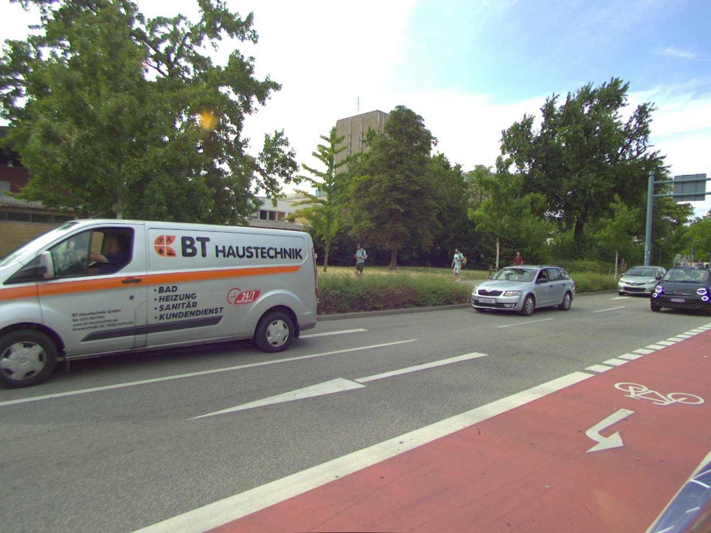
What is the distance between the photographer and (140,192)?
14231mm

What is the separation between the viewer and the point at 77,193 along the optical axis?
44.2 ft

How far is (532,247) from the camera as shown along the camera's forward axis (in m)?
37.6

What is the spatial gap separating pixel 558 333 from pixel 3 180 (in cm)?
4959

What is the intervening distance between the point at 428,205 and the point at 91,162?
23354 millimetres

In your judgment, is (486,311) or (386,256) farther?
(386,256)

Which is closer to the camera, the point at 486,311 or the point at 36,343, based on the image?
the point at 36,343

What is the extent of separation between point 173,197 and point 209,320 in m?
11.4

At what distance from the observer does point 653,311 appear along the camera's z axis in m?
14.3

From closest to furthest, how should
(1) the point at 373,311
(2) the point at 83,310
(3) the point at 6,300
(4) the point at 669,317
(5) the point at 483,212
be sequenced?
(3) the point at 6,300, (2) the point at 83,310, (1) the point at 373,311, (4) the point at 669,317, (5) the point at 483,212

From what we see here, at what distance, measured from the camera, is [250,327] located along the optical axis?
6.79 metres

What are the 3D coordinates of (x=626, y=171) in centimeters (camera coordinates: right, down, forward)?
(2487, -842, 4072)

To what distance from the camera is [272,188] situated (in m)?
21.7

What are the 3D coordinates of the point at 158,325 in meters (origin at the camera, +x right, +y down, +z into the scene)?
(-2.64, 0.76, 5.89)

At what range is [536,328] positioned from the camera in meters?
10.2

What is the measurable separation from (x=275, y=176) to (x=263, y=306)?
15.6 metres

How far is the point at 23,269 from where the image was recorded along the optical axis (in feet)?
16.4

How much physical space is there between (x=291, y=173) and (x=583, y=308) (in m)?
13.9

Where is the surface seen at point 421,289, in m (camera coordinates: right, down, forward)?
(2.05, 0.69, 13.70)

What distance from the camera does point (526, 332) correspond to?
9626 millimetres

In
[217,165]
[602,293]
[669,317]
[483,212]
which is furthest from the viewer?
[602,293]

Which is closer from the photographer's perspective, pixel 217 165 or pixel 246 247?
pixel 246 247

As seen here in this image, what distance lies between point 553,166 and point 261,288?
47.0 meters
